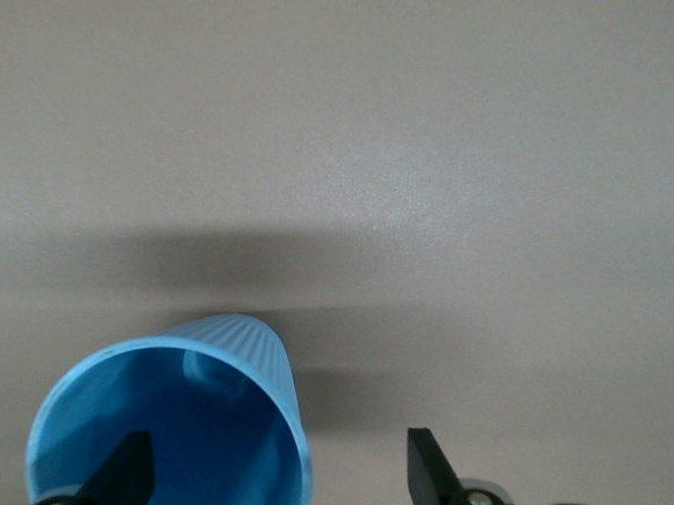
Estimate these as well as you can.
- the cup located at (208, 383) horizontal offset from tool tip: left 1.6 inches
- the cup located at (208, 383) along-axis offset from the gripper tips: 2.5 inches
